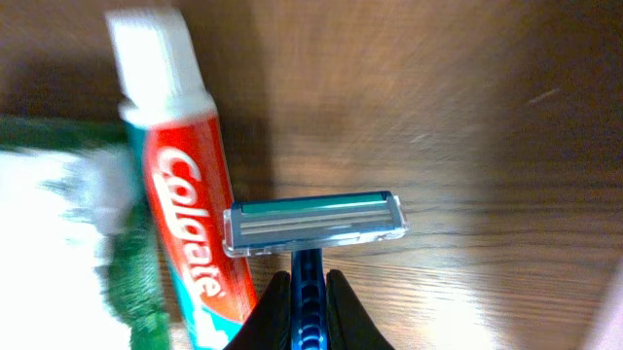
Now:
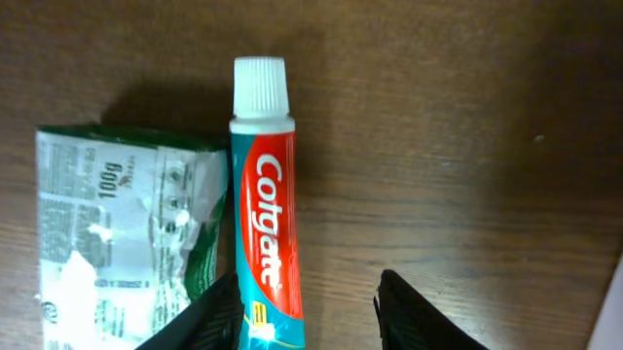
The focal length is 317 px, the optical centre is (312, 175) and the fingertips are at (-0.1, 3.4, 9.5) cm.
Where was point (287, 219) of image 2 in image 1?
[217, 223]
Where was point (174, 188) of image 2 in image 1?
[62, 198]
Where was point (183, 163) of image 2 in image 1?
[65, 169]
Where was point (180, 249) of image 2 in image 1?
[94, 266]
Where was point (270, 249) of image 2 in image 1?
[200, 257]
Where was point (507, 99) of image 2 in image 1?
[499, 47]
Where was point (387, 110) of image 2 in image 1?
[339, 71]
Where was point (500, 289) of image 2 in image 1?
[493, 277]
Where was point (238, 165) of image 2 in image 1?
[142, 164]
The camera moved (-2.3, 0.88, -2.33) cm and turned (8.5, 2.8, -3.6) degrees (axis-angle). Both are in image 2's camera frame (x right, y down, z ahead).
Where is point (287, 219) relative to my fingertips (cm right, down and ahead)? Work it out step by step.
In image 1: (217, 223)
Lens distortion: small
Without the rotation = (217, 223) rotated by (-8.5, -2.8, 3.6) degrees = (192, 267)
Disparity in x = 192 - 287 = -95 px
Pixels from centre = 192 - 312 = -120 px
Depth = (focal length · move right - pixels from centre · move ahead) / disparity = (317 · (-2.3) - (-120) · (-2.33)) / (-95) = (-729.1 - 279.6) / (-95) = -1008.7 / (-95) = 10.6 cm
Right of the camera = (x - centre x) · depth / focal length = (287 - 312) · 10.6 / 317 = -0.8 cm
Down from the camera = (y - centre y) · depth / focal length = (219 - 175) · 10.6 / 317 = 1.5 cm
From the fingertips = (right, down, depth) - fingertips = (-0.8, 1.5, 10.6) - (-0.1, 3.4, 9.5) = (-0.7, -1.9, 1.1) cm
Would closing now pinch that exact spot? no
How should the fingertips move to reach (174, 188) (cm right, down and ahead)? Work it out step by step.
In image 1: (62, 198)
Lens distortion: small
Without the rotation = (62, 198) rotated by (-8.5, -2.8, 3.6) degrees = (28, 231)
Disparity in x = 28 - 174 = -146 px
Pixels from centre = 28 - 312 = -284 px
Depth = (focal length · move right - pixels from centre · move ahead) / disparity = (317 · (-2.3) - (-284) · (-2.33)) / (-146) = (-729.1 - 661.72) / (-146) = -1390.82 / (-146) = 9.5 cm
Right of the camera = (x - centre x) · depth / focal length = (174 - 312) · 9.5 / 317 = -4.1 cm
Down from the camera = (y - centre y) · depth / focal length = (188 - 175) · 9.5 / 317 = 0.4 cm
From the fingertips = (right, down, depth) - fingertips = (-4.1, 0.4, 9.5) - (-0.1, 3.4, 9.5) = (-4.0, -3.0, 0.0) cm
Would closing now pinch that exact spot? no
